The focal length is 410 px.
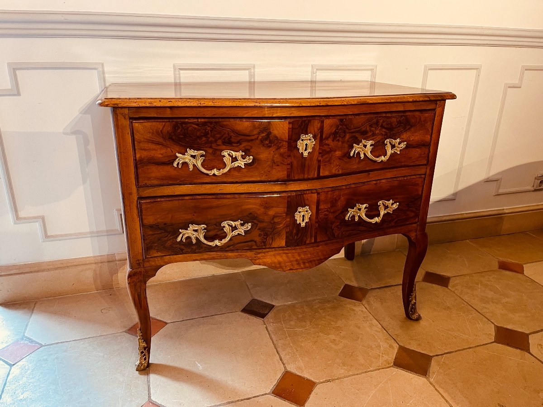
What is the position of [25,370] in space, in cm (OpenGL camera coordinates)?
(-79, -54, -132)

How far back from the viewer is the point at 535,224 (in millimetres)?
2436

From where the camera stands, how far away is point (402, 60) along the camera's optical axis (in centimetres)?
183

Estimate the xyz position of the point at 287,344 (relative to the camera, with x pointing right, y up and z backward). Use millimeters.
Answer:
(56, -503, -1468)

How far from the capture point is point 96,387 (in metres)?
1.27

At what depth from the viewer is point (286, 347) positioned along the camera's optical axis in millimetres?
1454

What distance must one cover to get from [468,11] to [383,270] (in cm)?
123

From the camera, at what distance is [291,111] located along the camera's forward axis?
110 centimetres

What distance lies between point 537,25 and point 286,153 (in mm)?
1661

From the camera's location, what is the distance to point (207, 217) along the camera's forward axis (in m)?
1.17

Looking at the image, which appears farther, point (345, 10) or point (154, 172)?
point (345, 10)

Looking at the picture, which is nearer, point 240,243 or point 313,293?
point 240,243

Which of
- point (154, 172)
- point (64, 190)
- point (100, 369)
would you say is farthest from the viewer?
point (64, 190)

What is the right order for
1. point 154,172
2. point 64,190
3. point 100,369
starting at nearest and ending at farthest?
point 154,172 < point 100,369 < point 64,190

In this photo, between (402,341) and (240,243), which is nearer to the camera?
(240,243)

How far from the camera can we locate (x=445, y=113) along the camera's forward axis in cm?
199

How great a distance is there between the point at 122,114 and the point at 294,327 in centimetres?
98

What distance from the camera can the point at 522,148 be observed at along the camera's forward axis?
88.0 inches

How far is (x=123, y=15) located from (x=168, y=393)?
126cm

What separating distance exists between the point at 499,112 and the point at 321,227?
1409 mm

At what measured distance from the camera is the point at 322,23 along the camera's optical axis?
5.38 ft

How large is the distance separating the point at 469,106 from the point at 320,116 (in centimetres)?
125

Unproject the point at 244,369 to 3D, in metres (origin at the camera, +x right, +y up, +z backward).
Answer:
(-0.09, -0.55, -1.35)
